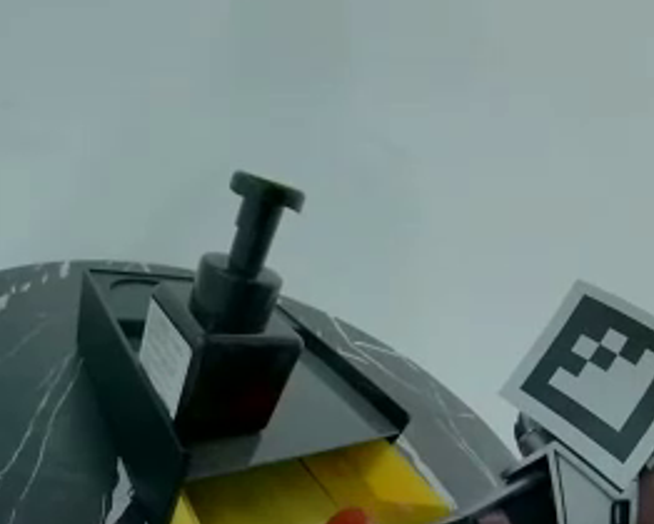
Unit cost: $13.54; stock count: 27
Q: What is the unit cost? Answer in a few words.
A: $13.54
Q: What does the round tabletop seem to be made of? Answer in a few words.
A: Dark marble or marble-look material
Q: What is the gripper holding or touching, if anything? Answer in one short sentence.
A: The gripper doesn't appear to be holding anything.
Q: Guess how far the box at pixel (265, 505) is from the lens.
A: 221 mm
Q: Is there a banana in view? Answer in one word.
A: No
